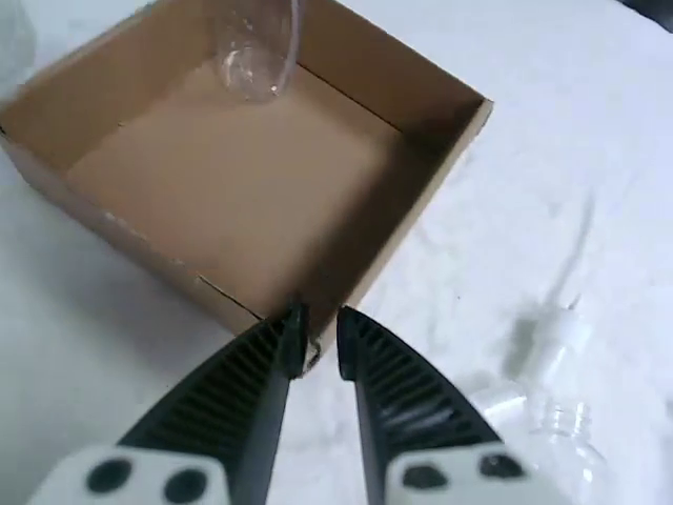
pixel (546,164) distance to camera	309 mm.
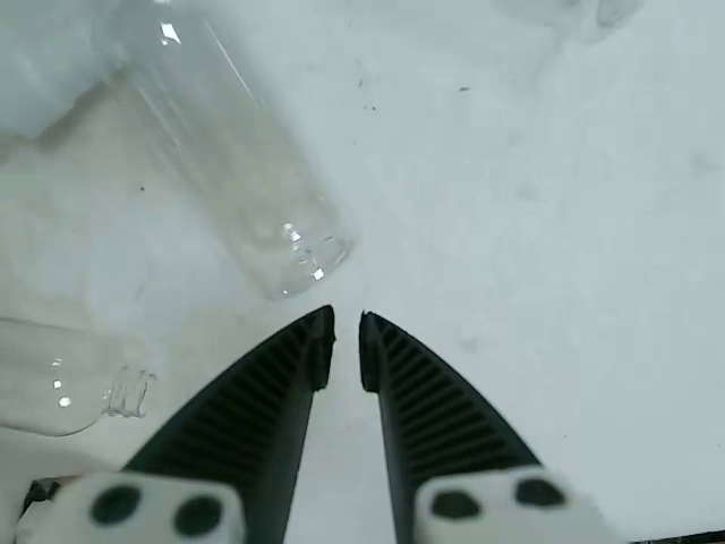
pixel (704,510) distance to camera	248 mm.
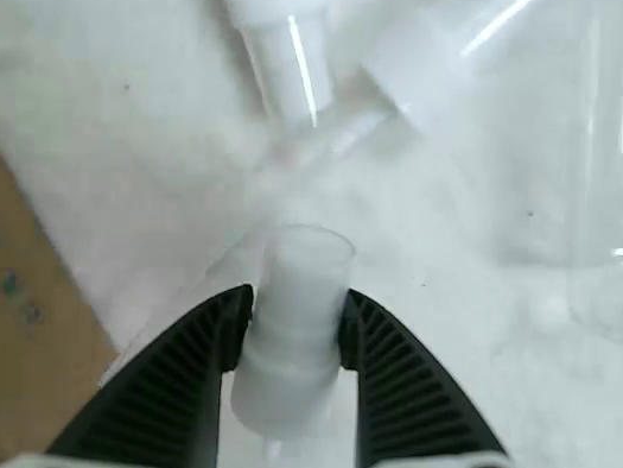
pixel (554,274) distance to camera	153 mm.
